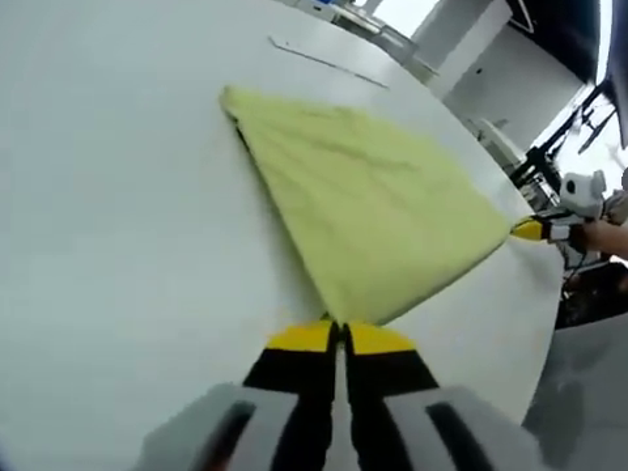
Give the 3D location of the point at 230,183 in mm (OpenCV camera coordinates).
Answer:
(-53, -32, 166)

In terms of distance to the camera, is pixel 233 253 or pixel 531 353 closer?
pixel 233 253

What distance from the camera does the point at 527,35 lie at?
278.8cm

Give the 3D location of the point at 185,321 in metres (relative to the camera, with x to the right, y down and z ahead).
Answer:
(-0.057, 0.039, 0.108)

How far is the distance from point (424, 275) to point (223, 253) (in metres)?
0.15

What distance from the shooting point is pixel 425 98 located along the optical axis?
0.72 metres

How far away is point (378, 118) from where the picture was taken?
1.189 ft

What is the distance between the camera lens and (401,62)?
2280 millimetres

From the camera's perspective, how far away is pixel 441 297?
0.20 meters

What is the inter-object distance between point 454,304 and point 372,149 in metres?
0.17

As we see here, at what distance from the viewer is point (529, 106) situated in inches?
127.88

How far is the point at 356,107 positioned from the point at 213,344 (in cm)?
34.5

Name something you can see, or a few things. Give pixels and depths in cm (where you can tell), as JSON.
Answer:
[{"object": "wide white table", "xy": [76, 161]}, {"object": "yellow garment", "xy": [364, 206], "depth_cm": 21.0}]

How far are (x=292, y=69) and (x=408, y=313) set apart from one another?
0.34 m

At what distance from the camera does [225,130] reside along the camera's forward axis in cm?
19.4

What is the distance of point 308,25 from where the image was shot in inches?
24.50

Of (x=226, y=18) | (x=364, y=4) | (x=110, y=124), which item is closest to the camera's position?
(x=110, y=124)

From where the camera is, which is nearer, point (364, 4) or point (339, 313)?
point (339, 313)
